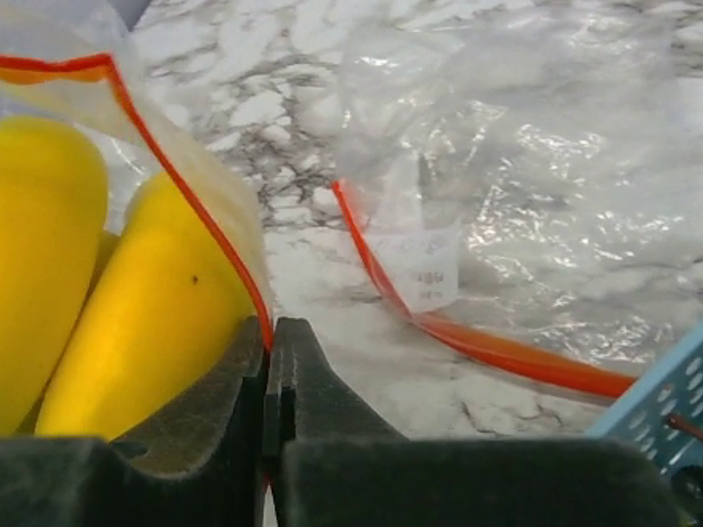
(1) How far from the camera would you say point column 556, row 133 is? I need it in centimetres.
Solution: Close to 41.1 centimetres.
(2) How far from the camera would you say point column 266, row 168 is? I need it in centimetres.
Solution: Close to 50.8 centimetres.
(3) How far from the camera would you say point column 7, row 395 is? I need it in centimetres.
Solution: Close to 12.4 centimetres.
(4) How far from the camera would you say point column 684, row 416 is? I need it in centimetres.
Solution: Close to 25.9 centimetres.
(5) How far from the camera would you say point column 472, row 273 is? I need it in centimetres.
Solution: Close to 38.6 centimetres.
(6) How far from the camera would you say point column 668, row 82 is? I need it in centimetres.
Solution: Close to 39.6 centimetres.
